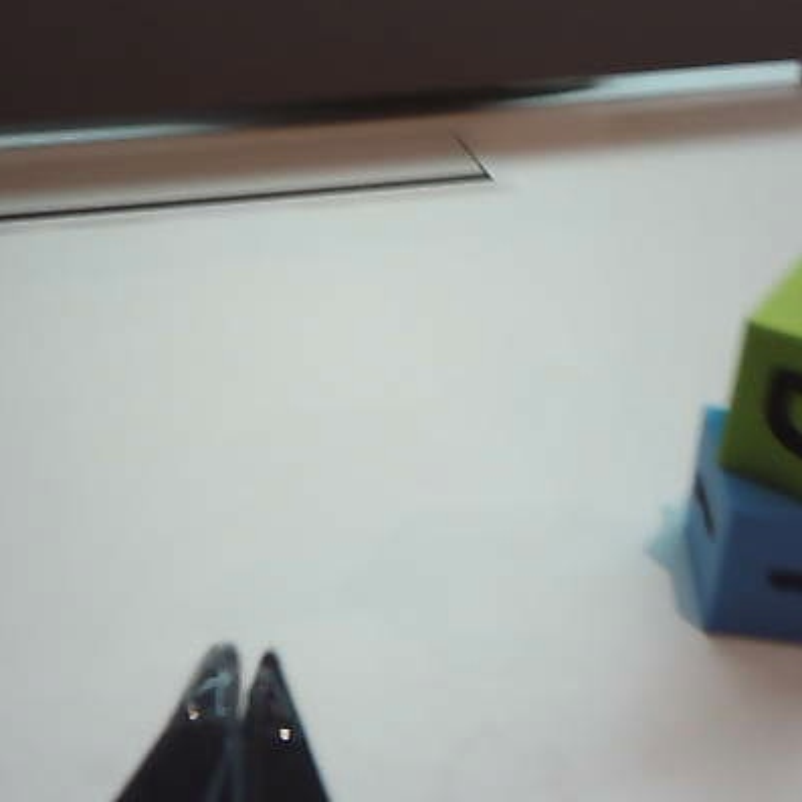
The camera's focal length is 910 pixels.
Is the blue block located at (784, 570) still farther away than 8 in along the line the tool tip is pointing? no
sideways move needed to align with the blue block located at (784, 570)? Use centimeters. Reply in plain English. The lateral move that lines the hand up with the blue block located at (784, 570) is 13.9 cm right.
